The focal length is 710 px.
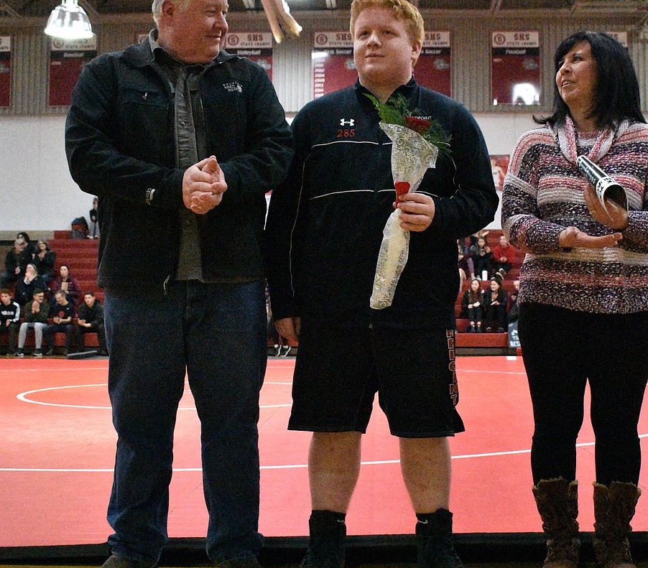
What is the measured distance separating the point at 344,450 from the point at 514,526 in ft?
2.67

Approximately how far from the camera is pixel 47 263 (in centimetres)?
1373

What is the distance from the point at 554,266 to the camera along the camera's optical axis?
7.31 feet

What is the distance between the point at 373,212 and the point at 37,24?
17.0 metres

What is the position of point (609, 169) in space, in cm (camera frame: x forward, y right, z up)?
(225, 92, 37)

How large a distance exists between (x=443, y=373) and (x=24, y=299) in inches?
482

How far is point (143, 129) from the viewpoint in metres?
2.28

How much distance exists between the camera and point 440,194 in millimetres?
2366

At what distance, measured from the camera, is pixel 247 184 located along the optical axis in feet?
7.08

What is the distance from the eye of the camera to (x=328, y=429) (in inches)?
88.7

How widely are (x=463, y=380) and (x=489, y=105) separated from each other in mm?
9999

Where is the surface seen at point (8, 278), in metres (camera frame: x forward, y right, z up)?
(13.71, -5.91, 0.10)

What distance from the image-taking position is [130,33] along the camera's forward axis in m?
16.8

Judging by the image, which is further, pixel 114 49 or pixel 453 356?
pixel 114 49

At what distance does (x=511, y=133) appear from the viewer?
642 inches

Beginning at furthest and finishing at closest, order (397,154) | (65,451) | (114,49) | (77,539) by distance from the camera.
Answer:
(114,49) > (65,451) > (77,539) > (397,154)

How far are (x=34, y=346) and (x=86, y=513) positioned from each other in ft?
33.4

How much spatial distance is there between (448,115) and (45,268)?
12656 mm

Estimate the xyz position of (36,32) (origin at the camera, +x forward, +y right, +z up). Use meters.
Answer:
(16.83, -6.71, 5.88)

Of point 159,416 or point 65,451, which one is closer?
point 159,416

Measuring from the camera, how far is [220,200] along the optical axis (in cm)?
213

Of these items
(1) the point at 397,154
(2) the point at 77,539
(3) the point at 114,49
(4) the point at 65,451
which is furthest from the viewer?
(3) the point at 114,49

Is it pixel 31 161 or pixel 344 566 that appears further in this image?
pixel 31 161
